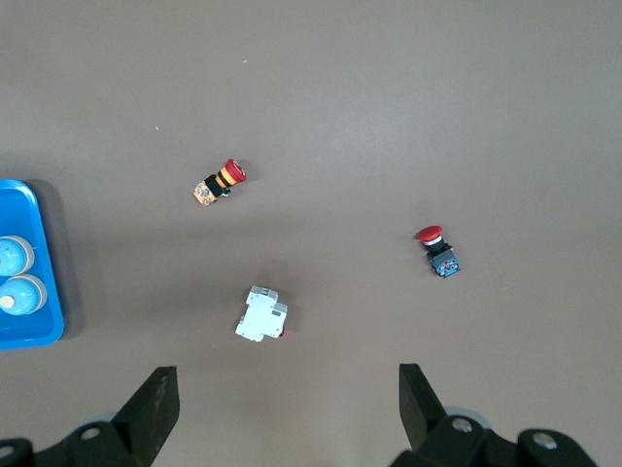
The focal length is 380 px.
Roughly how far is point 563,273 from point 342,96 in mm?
462

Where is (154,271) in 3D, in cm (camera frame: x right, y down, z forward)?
(-25.8, 6.0, 60.9)

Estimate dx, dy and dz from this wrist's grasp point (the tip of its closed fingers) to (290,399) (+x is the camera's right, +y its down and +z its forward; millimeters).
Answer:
(-29, 225, 487)

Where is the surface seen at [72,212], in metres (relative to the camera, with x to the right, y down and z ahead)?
(-0.381, -0.036, 0.590)

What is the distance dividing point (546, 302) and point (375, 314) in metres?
0.29

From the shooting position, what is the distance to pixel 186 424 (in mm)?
656

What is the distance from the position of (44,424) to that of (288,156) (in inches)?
24.80

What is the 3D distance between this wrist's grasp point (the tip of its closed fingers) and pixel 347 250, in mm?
449

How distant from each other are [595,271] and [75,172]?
853 millimetres

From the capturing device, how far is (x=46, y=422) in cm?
65.2

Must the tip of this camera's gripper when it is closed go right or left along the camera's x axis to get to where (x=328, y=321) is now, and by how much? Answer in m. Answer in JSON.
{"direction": "right", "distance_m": 0.037}

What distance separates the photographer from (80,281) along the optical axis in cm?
61.0

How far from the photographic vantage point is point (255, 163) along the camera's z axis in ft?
1.91

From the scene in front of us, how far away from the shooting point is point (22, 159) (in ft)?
1.89

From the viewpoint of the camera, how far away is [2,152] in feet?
1.88

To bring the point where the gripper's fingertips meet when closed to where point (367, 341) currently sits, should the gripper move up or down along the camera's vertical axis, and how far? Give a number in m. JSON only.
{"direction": "down", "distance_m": 0.121}

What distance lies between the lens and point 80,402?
64.6 centimetres

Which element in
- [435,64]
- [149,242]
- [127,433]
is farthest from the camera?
[149,242]

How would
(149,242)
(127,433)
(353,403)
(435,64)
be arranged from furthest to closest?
(353,403)
(149,242)
(435,64)
(127,433)

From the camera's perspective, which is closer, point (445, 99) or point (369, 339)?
point (445, 99)

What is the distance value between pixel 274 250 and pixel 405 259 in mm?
213

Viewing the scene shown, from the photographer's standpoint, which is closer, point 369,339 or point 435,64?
point 435,64

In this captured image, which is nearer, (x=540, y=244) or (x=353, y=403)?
(x=540, y=244)

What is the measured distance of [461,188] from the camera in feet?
1.94

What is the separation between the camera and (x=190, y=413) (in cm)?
65.2

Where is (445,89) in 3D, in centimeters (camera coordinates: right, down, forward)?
(20.0, -22.1, 56.6)

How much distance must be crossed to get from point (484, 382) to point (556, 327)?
154 millimetres
